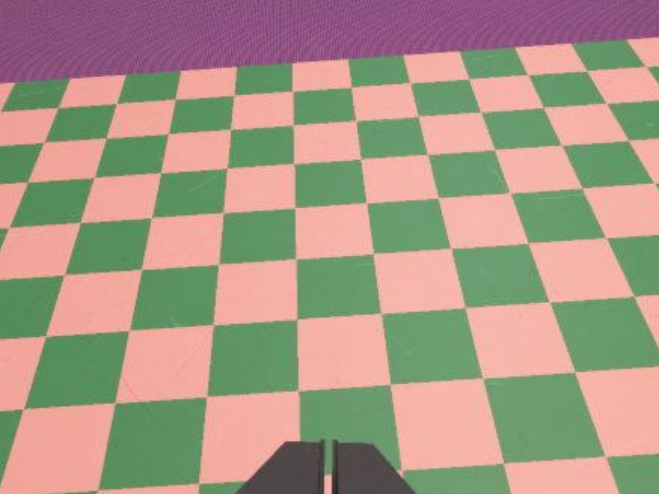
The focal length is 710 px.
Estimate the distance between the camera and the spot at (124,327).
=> 12.8 in
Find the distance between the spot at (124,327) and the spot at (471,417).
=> 6.3 in
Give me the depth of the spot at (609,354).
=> 11.9 in
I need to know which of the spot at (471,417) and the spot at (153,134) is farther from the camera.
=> the spot at (153,134)
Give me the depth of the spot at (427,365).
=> 11.9 in
